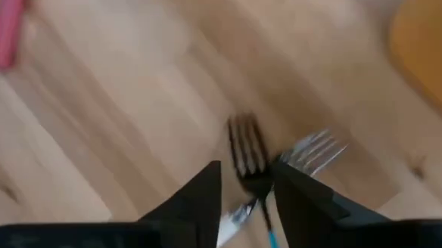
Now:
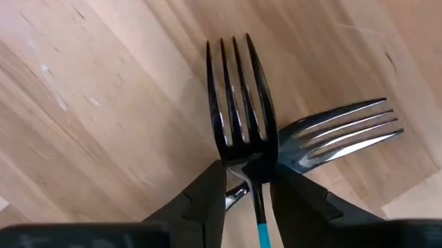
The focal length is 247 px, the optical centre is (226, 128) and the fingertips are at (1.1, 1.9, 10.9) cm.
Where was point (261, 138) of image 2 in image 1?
[261, 172]
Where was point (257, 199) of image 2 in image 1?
[265, 209]
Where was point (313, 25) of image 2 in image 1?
[293, 100]
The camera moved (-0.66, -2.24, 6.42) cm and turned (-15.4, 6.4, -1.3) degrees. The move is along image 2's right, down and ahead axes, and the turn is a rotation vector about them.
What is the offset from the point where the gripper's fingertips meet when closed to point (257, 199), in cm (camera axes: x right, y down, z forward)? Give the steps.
In image 1: (265, 209)
Lens distortion: small
Without the rotation = (265, 209) rotated by (15.4, -6.4, 1.3) degrees = (235, 140)
Shift in y = 140 − 199 = -59 px
Pixels from centre = 140 − 128 = 12 px
Depth = (focal length × move down − pixels from centre × move ahead) / shift = (247 × (-2.24) − 12 × 6.42) / (-59) = (-553.28 − 77.04) / (-59) = -630.32 / (-59) = 10.7 cm
Right of the camera = (x − centre x) × depth / focal length = (257 − 226) × 10.7 / 247 = 1.3 cm
Down from the camera = (y − centre y) × depth / focal length = (199 − 128) × 10.7 / 247 = 3.1 cm
From the fingertips = (right, down, depth) − fingertips = (1.3, 3.1, 10.7) − (1.1, 1.9, 10.9) = (0.2, 1.2, -0.2) cm
Is that point where the fingertips would close? maybe
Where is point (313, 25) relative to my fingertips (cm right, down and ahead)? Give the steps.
In image 1: (293, 100)
Lens distortion: small
Without the rotation = (293, 100) rotated by (15.4, -6.4, 1.3) degrees = (269, 32)
Shift in x = 269 − 313 = -44 px
Pixels from centre = 269 − 226 = 43 px
Depth = (focal length × move right − pixels from centre × move ahead) / shift = (247 × (-0.66) − 43 × 6.42) / (-44) = (-163.02 − 276.06) / (-44) = -439.08 / (-44) = 10.0 cm
Right of the camera = (x − centre x) × depth / focal length = (313 − 226) × 10.0 / 247 = 3.5 cm
Down from the camera = (y − centre y) × depth / focal length = (25 − 128) × 10.0 / 247 = -4.2 cm
From the fingertips = (right, down, depth) − fingertips = (3.5, -4.2, 10.0) − (1.1, 1.9, 10.9) = (2.4, -6.1, -0.9) cm
Is that point where the fingertips would close? no
